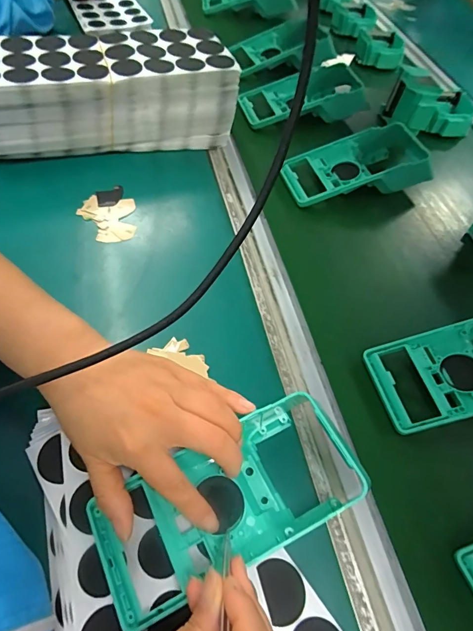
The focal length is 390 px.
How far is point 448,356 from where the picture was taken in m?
0.38

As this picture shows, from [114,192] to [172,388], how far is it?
0.993 ft

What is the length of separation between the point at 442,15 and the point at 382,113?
17.23 inches

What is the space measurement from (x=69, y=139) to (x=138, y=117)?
0.09m

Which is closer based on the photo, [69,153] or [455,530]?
[455,530]

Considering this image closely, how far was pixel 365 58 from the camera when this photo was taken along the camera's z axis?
28.82 inches

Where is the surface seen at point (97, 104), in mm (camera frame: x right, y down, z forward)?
(-159, -241, 439)

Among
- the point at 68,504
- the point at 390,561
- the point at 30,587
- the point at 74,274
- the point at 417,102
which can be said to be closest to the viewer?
the point at 30,587

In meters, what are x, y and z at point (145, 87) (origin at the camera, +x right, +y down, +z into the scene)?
(-0.106, -0.263, 0.448)

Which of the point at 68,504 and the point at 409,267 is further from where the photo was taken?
the point at 409,267

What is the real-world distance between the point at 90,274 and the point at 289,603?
32.1cm

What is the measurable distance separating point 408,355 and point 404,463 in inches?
3.75

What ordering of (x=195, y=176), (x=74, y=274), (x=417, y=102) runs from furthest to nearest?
(x=417, y=102)
(x=195, y=176)
(x=74, y=274)

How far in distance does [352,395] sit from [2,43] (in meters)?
0.55

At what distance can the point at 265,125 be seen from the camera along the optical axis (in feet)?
1.91

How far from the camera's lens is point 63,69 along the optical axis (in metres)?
0.43

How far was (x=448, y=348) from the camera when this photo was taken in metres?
0.38

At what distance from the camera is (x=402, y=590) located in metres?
0.28

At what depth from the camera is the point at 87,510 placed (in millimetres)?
253

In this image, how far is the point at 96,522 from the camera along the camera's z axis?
0.828 ft

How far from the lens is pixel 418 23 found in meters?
0.87

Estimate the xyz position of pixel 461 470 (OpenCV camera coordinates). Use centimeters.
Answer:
(18.0, 12.5, 32.9)

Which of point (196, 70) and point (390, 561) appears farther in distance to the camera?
point (196, 70)
